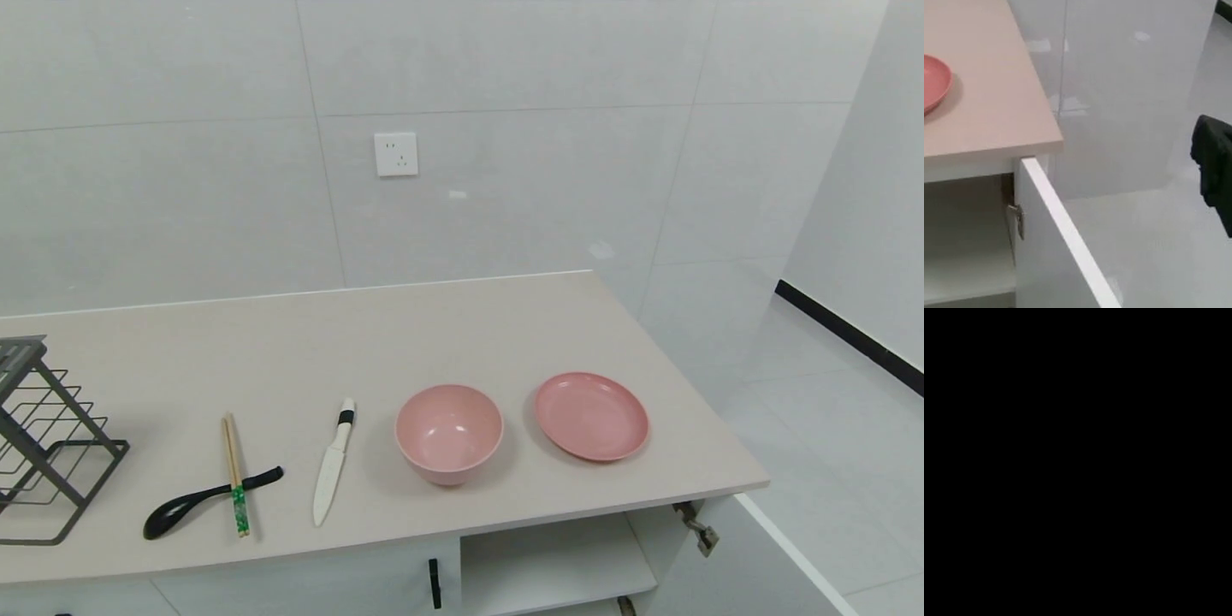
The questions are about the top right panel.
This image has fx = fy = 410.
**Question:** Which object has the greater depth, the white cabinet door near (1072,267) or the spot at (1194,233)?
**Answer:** The spot at (1194,233) is deeper.

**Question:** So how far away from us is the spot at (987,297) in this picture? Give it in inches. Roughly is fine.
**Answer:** Looks like 37 inches.

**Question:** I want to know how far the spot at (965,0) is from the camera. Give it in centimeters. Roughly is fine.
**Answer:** I'd estimate 75 centimeters.

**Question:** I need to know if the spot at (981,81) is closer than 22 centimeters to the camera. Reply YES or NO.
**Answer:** NO

